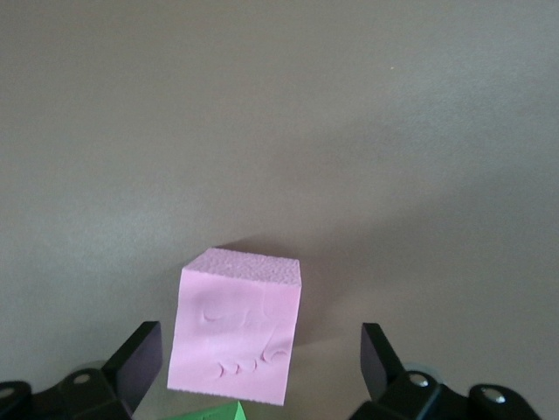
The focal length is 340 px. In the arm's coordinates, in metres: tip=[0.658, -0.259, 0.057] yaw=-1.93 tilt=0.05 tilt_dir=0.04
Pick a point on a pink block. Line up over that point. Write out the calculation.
Pink block: pixel (237, 337)
Going straight down, the gripper lands at: (261, 338)
Gap right in the picture ≈ -0.012 m
Gap up in the picture ≈ 0.001 m
Picture right, in the arm's axes = (cos(yaw), sin(yaw)) = (cos(-1.93), sin(-1.93)) = (-0.352, -0.936)
Picture up, in the arm's axes = (-sin(yaw), cos(yaw)) = (0.936, -0.352)
Move = gap right · picture right + gap up · picture up = -0.012 · (-0.352, -0.936) + 0.001 · (0.936, -0.352) = (0.005, 0.011) m
Target = tip + move = (0.658, -0.259) + (0.005, 0.011) = (0.663, -0.248) m
Length of the move = √(0.005² + 0.011²) = 0.012 m
Lined up already (within 0.02 m)? 0.012 < 0.02, so yes
